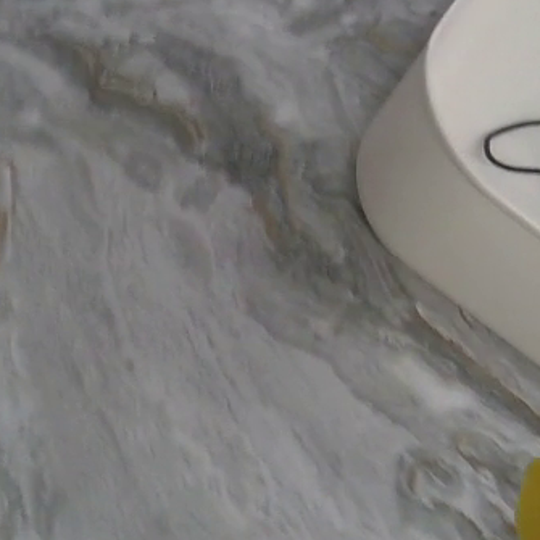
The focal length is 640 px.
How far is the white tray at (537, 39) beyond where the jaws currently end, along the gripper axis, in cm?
30.1
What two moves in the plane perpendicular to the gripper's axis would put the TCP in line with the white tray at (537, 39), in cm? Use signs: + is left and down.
-18.7, -3.1
